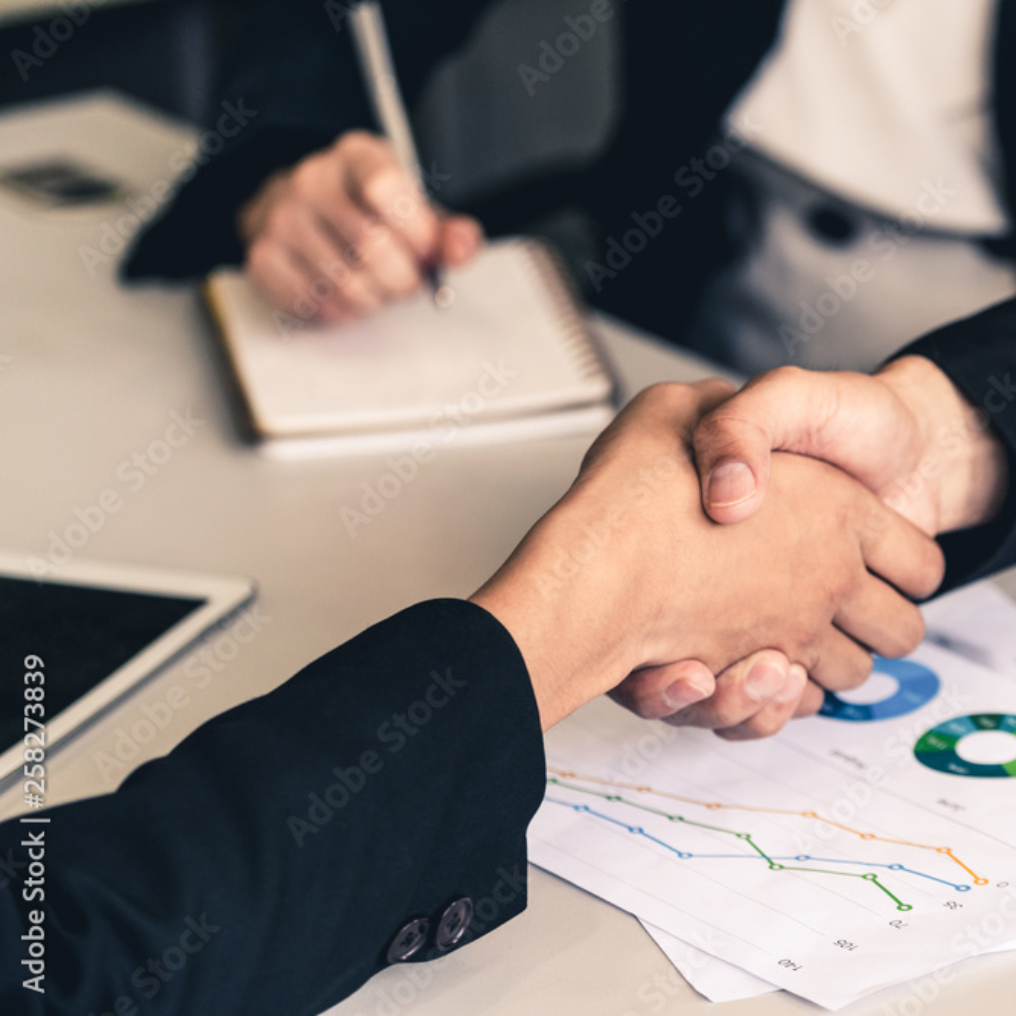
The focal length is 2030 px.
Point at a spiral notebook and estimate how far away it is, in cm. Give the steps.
Position in the image: (422, 363)
Opposite edges: (233, 372), (599, 351)
Size in pixels = sqrt((599 - 233)^2 + (372 - 351)^2) = 367 px
Physical size ≈ 16.1 cm
Depth = focal length * physical size / size in pixels = 2030 * 16.1 / 367 = 89.1 cm
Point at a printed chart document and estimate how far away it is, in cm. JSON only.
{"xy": [884, 826], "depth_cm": 66.0}
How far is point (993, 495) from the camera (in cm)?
79.1
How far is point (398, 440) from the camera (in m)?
0.857
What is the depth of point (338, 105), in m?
1.016
